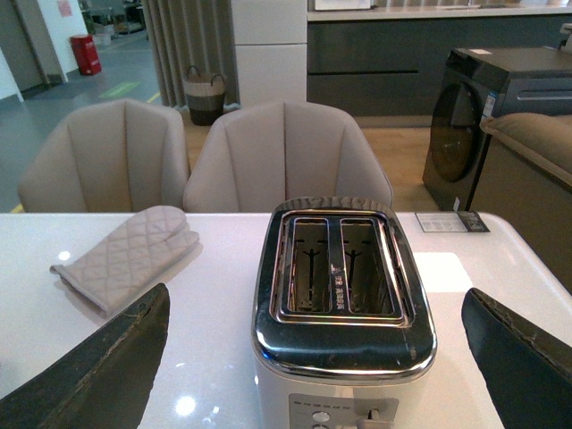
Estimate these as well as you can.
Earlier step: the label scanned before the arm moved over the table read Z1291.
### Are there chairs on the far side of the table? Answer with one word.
Yes

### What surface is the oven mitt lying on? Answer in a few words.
A white table

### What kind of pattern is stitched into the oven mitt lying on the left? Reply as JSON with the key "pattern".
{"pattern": "quilted"}

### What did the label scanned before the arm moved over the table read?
The scanned label read Z1291.

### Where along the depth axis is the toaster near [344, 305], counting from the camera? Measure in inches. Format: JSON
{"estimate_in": 12.1}

